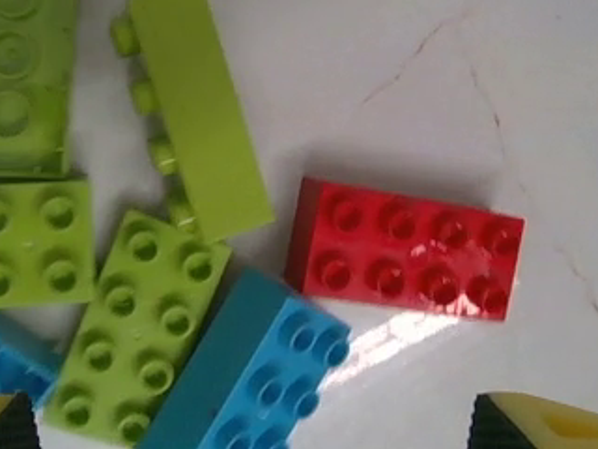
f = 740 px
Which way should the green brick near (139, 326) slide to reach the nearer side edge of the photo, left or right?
Left.
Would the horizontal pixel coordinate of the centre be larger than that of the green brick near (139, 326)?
Yes.
